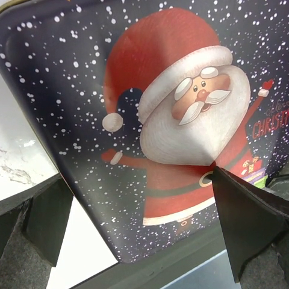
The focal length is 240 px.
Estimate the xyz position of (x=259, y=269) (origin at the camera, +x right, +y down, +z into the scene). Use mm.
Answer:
(43, 47, 88)

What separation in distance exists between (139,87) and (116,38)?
0.021m

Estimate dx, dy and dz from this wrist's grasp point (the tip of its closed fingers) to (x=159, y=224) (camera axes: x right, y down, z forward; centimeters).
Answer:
(1.1, 3.4, 0.6)

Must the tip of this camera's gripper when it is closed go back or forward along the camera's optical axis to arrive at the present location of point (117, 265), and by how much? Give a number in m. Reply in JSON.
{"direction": "forward", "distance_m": 0.130}

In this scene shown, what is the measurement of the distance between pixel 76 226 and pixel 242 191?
0.544 feet

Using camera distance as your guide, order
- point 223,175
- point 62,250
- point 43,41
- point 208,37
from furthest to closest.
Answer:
point 62,250 → point 223,175 → point 208,37 → point 43,41

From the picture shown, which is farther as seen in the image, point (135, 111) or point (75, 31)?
point (135, 111)

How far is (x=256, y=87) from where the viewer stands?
0.394ft

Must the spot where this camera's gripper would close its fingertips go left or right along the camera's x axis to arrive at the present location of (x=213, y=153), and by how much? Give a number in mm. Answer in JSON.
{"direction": "right", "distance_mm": 41}

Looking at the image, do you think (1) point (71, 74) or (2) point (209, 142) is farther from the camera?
(2) point (209, 142)

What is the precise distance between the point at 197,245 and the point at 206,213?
19.1 centimetres

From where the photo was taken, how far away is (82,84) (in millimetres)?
84

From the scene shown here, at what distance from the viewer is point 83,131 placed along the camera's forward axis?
0.095 meters

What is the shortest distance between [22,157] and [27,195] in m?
0.069

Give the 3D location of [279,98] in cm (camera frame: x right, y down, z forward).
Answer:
(7.6, -2.6, 13.2)

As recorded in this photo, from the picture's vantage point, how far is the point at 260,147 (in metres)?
0.151

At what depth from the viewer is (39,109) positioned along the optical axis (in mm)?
84

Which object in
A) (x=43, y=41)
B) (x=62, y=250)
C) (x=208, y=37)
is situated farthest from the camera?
(x=62, y=250)

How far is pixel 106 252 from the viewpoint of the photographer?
0.849 ft

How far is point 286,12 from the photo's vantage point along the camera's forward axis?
0.102 meters

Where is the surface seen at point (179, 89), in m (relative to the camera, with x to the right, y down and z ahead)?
(0.015, -0.024, 0.102)

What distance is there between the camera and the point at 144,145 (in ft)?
0.367

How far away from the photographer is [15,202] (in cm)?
9.2

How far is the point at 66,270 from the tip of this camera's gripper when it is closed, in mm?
170

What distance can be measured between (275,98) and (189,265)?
305 millimetres

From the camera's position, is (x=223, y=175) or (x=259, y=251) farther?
(x=223, y=175)

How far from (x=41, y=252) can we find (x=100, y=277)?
0.685 feet
